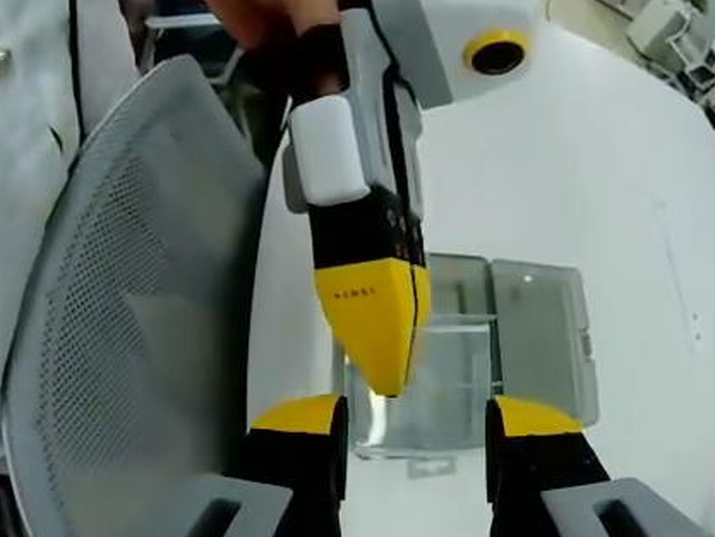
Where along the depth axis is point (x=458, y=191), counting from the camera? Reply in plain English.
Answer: Roughly 0.369 m from the viewpoint.
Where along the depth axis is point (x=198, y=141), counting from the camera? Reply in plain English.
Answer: Roughly 0.247 m from the viewpoint.
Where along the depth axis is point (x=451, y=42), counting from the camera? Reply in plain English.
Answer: Roughly 0.112 m from the viewpoint.
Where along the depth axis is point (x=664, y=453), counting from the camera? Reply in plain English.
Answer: Roughly 0.287 m from the viewpoint.
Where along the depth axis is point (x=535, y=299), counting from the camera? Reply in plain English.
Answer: Roughly 0.309 m from the viewpoint.
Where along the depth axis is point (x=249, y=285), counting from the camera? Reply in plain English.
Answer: Roughly 0.330 m from the viewpoint.
